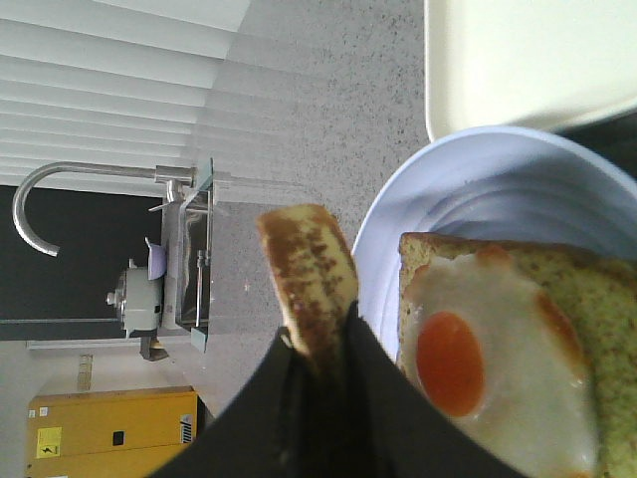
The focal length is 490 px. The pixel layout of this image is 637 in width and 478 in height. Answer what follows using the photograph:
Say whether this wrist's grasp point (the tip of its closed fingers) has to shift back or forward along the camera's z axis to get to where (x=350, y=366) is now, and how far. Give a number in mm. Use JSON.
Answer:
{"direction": "back", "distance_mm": 25}

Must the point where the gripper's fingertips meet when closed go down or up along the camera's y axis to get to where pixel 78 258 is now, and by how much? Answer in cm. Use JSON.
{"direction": "down", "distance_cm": 8.8}

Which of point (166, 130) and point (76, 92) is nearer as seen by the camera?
point (76, 92)

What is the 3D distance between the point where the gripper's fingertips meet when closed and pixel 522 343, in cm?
7.4

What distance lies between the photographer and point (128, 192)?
6.468ft

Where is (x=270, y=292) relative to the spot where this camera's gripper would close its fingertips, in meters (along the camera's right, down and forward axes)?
(-0.051, 0.038, 0.409)

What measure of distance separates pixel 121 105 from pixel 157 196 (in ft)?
3.175

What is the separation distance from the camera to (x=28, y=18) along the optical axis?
76.1 cm

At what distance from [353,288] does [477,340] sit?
0.088 m

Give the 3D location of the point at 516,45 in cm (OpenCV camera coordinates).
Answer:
(8.6, -7.8, 21.2)

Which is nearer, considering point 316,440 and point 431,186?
point 316,440

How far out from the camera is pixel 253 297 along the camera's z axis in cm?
59.0

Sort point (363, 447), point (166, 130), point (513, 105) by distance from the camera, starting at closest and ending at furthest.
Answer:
point (363, 447), point (513, 105), point (166, 130)

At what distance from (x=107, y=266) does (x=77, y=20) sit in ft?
4.439

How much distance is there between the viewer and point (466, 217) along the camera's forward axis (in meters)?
0.235

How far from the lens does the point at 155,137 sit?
1.318 meters

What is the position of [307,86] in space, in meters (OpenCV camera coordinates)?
(-0.008, -0.132, 0.460)

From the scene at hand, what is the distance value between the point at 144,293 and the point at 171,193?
770 millimetres

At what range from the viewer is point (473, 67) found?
0.782ft

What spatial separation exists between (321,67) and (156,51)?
1.841 feet

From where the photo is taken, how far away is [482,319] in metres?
0.172

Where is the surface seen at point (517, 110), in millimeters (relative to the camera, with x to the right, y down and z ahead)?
(85, -49, 208)

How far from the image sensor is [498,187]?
0.215m

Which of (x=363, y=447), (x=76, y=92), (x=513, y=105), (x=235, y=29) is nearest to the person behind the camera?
(x=363, y=447)

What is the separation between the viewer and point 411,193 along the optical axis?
0.781 feet

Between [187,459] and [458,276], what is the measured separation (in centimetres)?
14.4

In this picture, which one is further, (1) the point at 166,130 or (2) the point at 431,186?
(1) the point at 166,130
